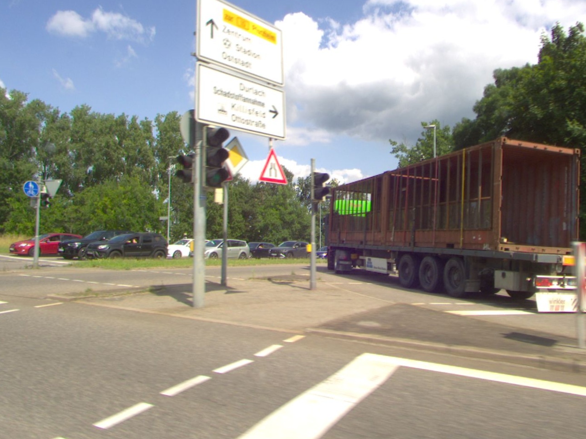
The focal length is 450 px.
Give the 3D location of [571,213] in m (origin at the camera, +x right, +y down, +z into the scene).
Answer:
(7.11, -0.13, 10.92)

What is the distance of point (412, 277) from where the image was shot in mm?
14063

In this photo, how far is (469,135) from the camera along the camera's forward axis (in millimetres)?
27866

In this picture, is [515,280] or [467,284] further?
[467,284]

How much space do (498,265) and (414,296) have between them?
223 centimetres

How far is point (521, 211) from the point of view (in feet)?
41.3

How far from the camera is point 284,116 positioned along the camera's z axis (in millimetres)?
10002

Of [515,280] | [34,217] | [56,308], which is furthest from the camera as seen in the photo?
[34,217]

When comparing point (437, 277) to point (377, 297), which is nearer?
point (377, 297)

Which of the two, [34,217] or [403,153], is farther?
[34,217]

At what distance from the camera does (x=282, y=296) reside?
1065 centimetres

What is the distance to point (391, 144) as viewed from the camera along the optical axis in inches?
1388

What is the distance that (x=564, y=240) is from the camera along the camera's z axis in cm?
1104

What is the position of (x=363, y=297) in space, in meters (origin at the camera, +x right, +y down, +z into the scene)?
(1.73, 1.83, 10.88)

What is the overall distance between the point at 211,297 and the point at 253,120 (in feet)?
12.9

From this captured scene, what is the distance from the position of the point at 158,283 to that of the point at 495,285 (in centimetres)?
994

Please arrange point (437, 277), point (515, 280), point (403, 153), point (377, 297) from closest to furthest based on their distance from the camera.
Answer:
point (515, 280) < point (377, 297) < point (437, 277) < point (403, 153)

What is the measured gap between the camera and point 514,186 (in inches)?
507

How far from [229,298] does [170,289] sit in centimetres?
235

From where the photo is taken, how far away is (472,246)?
36.1 ft

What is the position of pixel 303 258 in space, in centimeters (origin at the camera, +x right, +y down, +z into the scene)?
(89, 287, 3475)

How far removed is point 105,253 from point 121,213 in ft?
163

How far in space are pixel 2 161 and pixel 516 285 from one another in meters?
94.1
